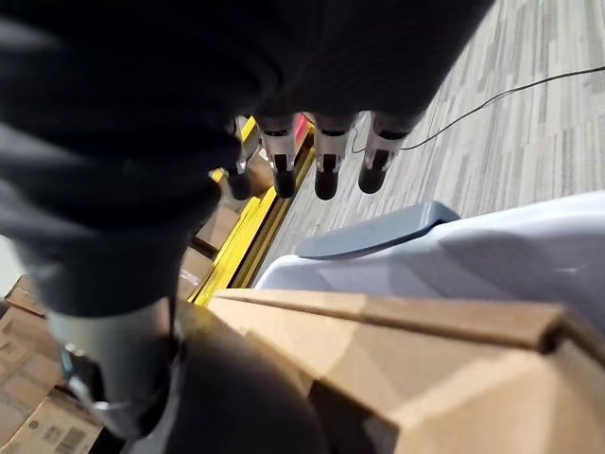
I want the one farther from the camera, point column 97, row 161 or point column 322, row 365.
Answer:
point column 322, row 365
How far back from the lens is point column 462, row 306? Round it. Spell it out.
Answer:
ten centimetres
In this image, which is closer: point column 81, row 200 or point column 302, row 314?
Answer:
point column 81, row 200
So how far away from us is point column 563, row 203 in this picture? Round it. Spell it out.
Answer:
fourteen centimetres
